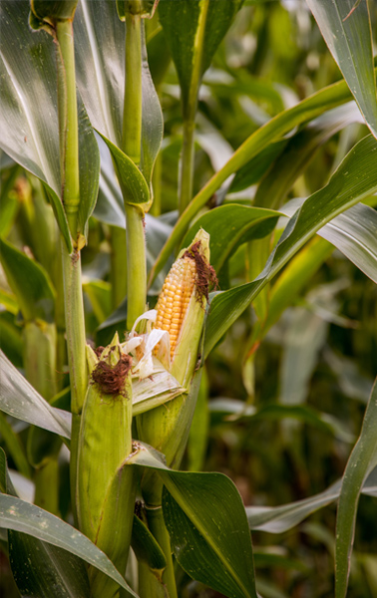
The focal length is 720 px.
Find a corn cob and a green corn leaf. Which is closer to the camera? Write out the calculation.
Corn cob: pixel (184, 356), depth ≈ 63.6 cm
Green corn leaf: pixel (253, 150), depth ≈ 79.4 cm
Comparison: 63.6 < 79.4
Answer: corn cob
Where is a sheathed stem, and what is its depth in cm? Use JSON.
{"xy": [72, 219], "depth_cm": 62.2}
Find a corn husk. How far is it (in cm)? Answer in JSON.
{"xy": [107, 468], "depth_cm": 60.3}
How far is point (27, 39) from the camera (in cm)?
65.4
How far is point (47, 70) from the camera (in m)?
0.666
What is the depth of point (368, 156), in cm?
62.2
